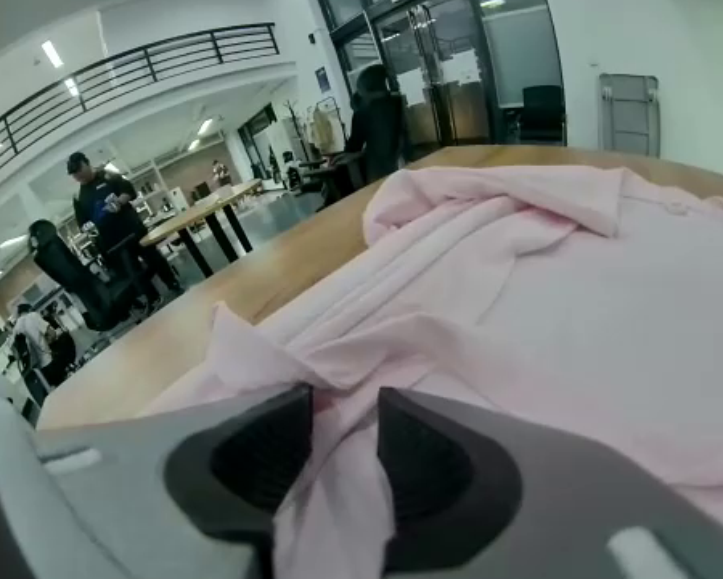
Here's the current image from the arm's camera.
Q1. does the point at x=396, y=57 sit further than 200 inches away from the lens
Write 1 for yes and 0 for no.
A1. 0

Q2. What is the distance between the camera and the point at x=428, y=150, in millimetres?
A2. 3721 millimetres.

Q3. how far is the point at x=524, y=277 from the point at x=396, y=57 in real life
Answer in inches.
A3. 180.6 inches.

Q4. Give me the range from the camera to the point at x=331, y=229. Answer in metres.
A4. 0.324 metres.

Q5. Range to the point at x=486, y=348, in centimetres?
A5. 10.4 centimetres.

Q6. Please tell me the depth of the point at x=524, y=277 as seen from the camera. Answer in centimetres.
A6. 14.0 centimetres.

